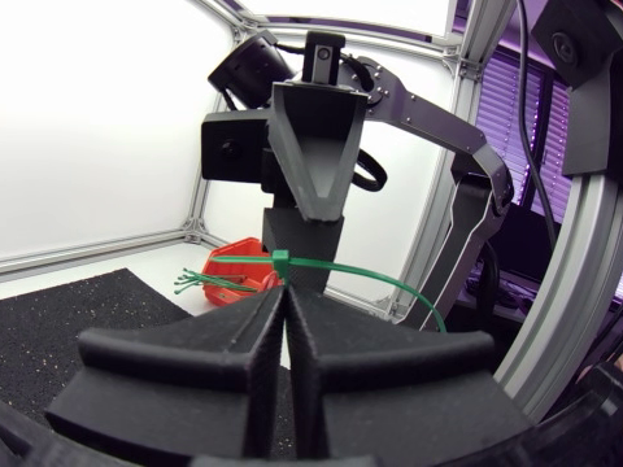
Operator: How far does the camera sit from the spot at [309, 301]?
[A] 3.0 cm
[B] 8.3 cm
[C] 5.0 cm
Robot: B
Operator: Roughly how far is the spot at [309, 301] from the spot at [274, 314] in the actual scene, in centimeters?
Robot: 1.2 cm
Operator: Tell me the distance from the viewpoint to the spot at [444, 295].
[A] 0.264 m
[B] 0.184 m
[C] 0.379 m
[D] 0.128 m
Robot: C
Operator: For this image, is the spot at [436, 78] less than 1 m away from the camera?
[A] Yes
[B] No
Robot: A
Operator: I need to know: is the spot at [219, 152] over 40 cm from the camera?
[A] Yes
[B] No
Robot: B
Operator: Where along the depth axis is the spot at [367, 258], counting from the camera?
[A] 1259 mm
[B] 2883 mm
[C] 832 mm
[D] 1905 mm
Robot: C
